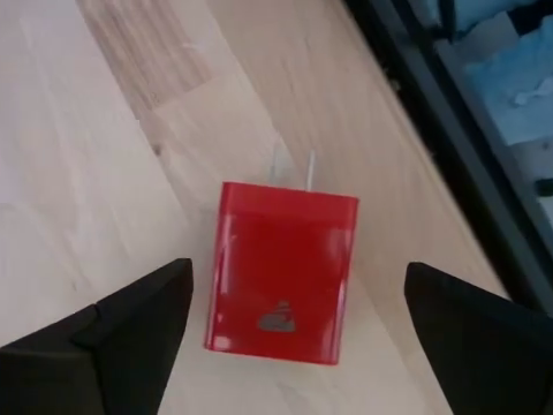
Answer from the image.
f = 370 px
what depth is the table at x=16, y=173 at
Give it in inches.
5.7

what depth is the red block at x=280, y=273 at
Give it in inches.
4.7

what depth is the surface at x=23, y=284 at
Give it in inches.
5.6

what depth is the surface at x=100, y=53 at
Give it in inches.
5.9

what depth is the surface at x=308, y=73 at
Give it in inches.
6.0

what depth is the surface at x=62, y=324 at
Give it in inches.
2.5

